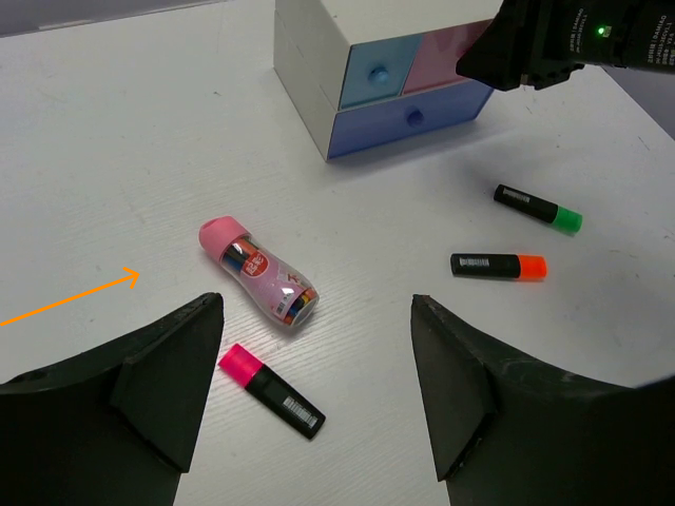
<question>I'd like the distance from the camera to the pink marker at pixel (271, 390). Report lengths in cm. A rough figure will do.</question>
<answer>The camera is 36 cm from the pink marker at pixel (271, 390).</answer>
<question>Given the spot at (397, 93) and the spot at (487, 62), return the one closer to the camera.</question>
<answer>Should be the spot at (487, 62).</answer>
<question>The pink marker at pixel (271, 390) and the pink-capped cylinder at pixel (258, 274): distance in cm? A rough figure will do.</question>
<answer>Approximately 10 cm.</answer>
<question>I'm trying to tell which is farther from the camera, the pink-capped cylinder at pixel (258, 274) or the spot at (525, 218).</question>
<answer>The spot at (525, 218) is the farther one.</answer>
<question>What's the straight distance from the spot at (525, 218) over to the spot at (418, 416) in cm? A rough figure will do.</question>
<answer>About 27 cm, straight-line.</answer>
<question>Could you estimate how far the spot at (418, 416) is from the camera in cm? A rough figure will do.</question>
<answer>Its depth is about 38 cm.</answer>
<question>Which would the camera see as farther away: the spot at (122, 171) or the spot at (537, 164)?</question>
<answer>The spot at (537, 164) is deeper.</answer>
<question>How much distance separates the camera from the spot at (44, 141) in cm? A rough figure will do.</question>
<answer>45 cm or so.</answer>
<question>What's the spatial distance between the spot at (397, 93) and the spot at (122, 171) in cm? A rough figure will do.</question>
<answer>They're about 31 cm apart.</answer>
